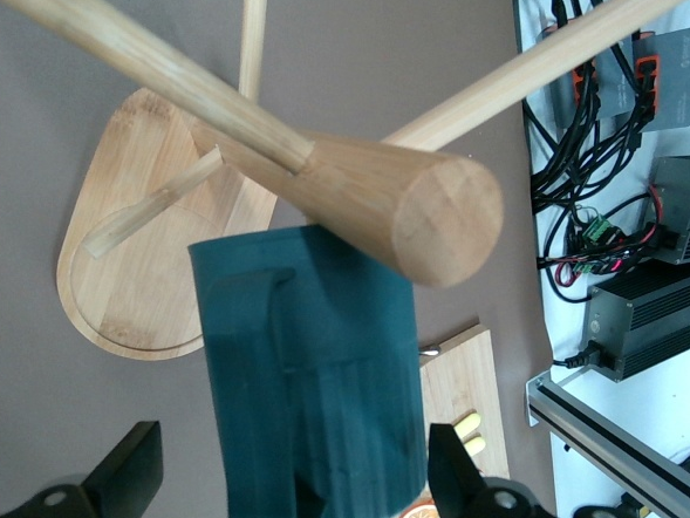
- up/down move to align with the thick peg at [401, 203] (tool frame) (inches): up by 3
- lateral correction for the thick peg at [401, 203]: right
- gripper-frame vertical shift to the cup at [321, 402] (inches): up by 1
